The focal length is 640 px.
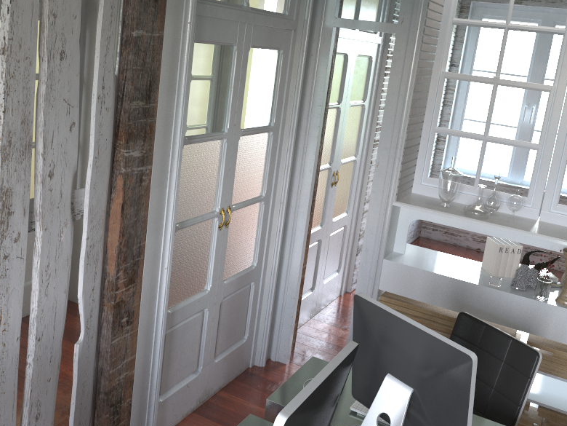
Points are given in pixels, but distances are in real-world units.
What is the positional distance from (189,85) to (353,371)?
1404 mm

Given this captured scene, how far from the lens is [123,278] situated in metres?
2.64

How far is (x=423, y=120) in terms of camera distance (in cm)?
386

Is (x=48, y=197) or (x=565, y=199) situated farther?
(x=565, y=199)

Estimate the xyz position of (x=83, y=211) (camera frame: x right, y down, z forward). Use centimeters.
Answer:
(-76, -1, 242)

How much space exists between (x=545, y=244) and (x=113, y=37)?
253 cm

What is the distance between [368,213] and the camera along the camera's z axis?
3.78 m

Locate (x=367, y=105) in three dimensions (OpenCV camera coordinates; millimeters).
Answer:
(657, -837, 5021)

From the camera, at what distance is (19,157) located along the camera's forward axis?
6.75 feet

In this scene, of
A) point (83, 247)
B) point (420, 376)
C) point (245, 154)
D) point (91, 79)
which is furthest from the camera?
point (91, 79)

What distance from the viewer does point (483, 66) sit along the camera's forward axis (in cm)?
369

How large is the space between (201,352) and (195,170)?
1.06 metres

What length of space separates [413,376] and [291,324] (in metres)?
2.13

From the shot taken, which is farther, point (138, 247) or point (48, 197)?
point (138, 247)

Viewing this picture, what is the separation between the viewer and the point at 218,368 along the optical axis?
3725 mm

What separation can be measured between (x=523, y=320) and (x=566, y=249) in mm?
436

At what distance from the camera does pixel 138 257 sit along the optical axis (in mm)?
2699

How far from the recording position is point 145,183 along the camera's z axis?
2.62 m

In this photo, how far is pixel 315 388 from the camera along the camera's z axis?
1591 mm

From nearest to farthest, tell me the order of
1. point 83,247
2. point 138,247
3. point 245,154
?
point 83,247 → point 138,247 → point 245,154

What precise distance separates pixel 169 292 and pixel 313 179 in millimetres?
1245

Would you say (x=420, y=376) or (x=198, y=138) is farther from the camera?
(x=198, y=138)

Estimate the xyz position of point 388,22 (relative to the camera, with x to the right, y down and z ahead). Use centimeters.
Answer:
(58, -105, 352)
